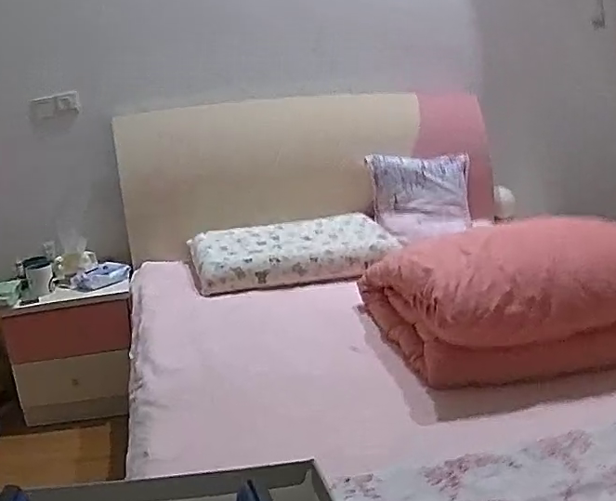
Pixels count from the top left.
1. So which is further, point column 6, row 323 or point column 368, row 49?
point column 368, row 49
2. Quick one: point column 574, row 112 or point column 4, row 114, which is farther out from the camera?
point column 574, row 112
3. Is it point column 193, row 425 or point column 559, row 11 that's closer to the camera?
point column 193, row 425
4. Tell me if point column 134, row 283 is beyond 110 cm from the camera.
yes
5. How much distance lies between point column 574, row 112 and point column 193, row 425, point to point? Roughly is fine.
234 cm
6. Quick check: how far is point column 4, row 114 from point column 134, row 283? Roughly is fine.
82 cm
